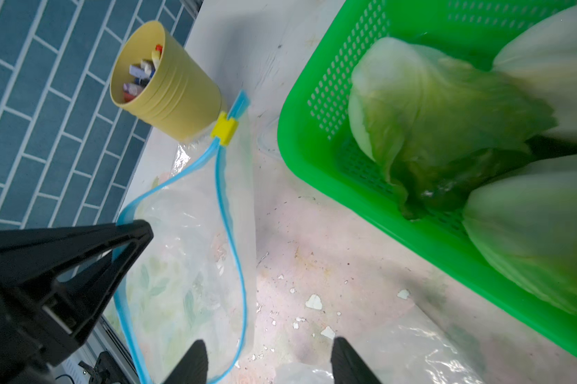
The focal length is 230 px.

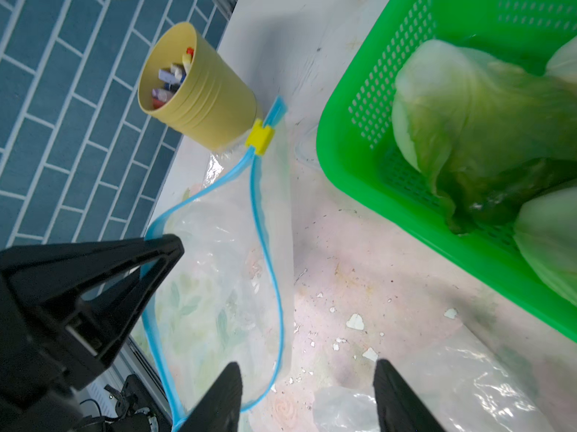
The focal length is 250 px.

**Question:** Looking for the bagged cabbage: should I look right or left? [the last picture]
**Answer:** right

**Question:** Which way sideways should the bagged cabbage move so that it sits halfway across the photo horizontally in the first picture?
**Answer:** left

